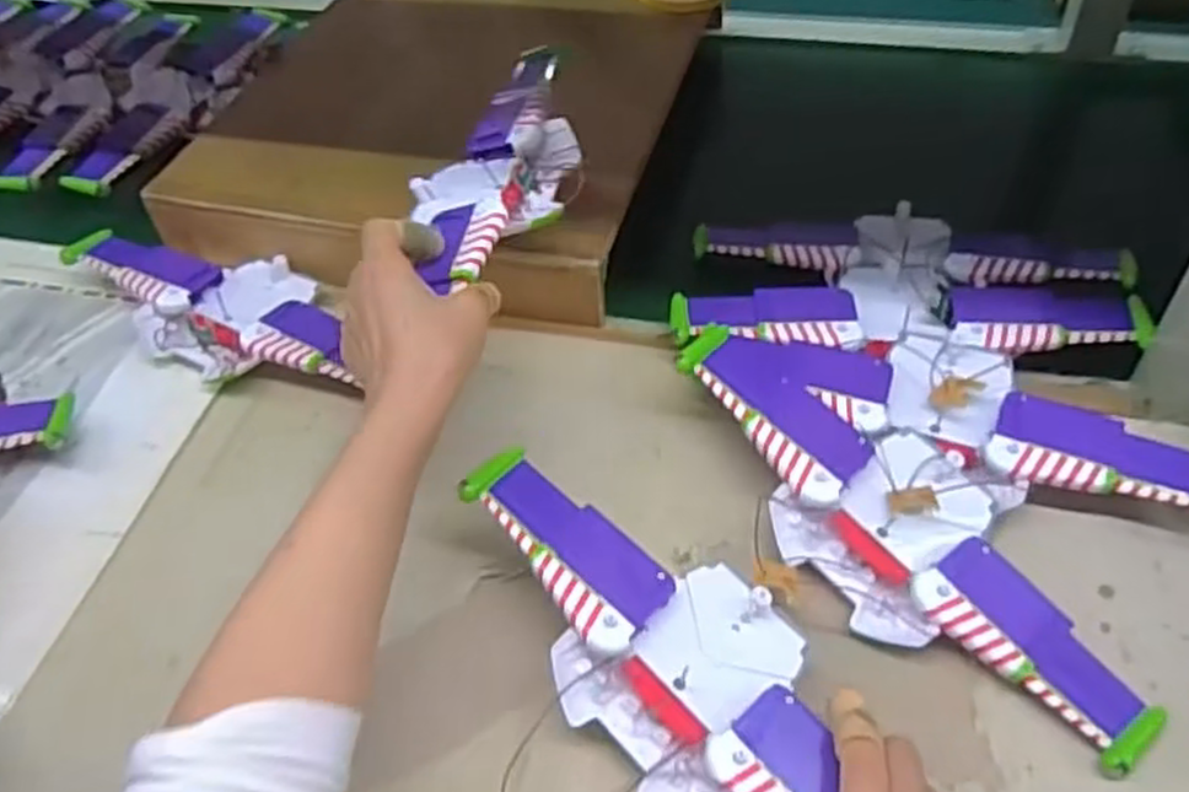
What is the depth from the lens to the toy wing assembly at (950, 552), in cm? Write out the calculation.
Edge pixels: (717, 328), (1147, 754)
Physical size across the line of sight: about 32.3 cm
Size in pixels = sqrt((1147 - 717)^2 + (754 - 328)^2) = 605 px
Focal length: about 930 px
Distance = focal length * physical size / size in pixels = 930 * 32.3 / 605 = 49.7 cm
